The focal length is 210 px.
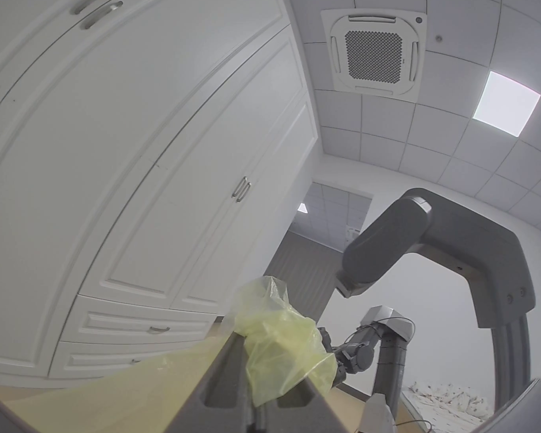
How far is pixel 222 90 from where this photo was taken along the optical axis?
625 millimetres

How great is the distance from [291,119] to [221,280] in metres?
0.931

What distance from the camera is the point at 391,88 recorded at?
1.658 m

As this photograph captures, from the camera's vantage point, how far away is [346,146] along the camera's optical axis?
9.267 feet

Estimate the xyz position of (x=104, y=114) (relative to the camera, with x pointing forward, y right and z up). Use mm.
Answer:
(360, -380, 243)

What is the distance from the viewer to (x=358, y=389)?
1768 mm

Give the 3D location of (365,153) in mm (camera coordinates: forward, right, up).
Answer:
(2732, 1351, 887)

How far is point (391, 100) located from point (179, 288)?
246.5cm

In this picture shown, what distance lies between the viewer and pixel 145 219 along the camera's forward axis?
21.65 inches

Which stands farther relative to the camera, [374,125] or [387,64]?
[374,125]

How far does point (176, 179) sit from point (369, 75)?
2.070 meters

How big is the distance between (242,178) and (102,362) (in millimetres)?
941

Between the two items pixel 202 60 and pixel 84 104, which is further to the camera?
pixel 202 60

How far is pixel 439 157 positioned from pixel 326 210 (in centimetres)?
308.6

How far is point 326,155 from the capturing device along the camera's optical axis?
10.597 ft

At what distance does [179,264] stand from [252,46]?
0.883 m

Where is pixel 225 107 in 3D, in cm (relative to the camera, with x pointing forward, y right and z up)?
(66.7, -15.3, 38.6)

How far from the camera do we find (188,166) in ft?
2.051

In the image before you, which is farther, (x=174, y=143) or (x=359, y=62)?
(x=359, y=62)

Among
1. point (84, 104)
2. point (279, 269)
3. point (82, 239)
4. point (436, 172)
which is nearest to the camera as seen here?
point (84, 104)

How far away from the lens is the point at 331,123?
2589 mm

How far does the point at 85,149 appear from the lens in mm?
350

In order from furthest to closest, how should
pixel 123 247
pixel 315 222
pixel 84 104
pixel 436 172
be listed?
pixel 315 222 > pixel 436 172 > pixel 123 247 > pixel 84 104
